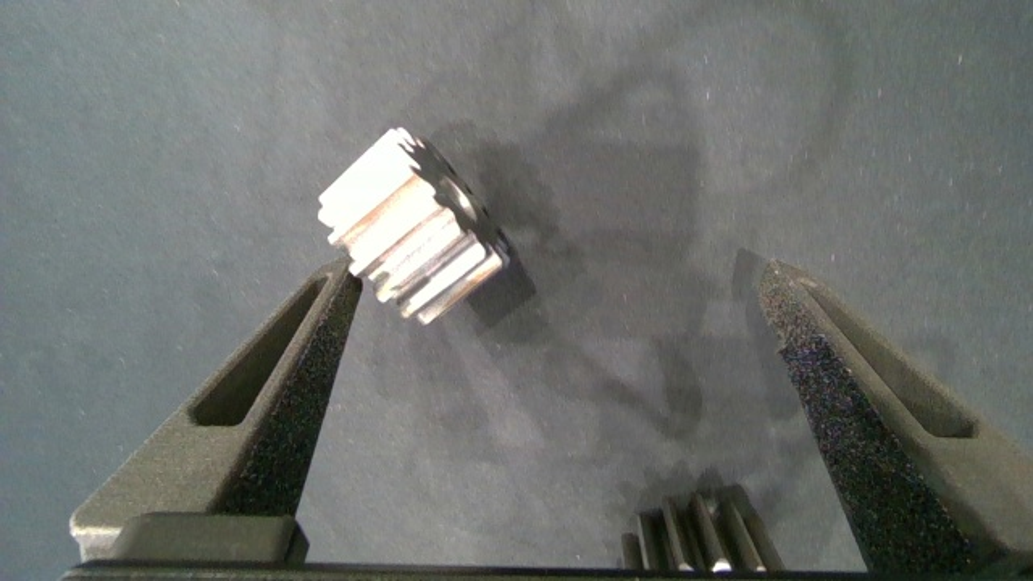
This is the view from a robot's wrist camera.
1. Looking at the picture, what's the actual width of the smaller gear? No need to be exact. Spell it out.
three centimetres
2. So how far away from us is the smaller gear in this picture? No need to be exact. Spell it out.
eleven centimetres
